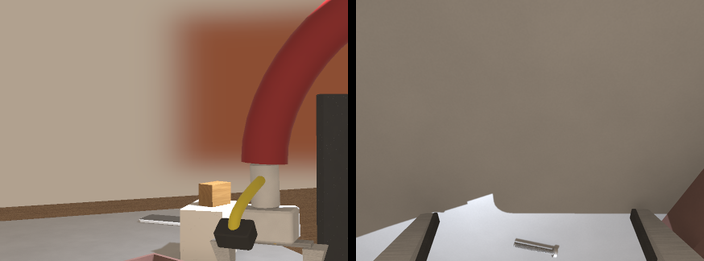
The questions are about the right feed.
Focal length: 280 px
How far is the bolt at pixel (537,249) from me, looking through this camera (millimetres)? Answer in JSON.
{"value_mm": 165}
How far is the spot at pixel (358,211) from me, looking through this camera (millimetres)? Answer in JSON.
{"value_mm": 156}
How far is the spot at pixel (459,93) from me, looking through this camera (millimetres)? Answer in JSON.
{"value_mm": 117}
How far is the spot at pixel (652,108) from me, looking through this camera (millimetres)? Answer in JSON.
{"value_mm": 118}
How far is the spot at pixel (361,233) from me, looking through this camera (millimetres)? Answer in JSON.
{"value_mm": 167}
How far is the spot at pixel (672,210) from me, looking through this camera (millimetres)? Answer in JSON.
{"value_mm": 149}
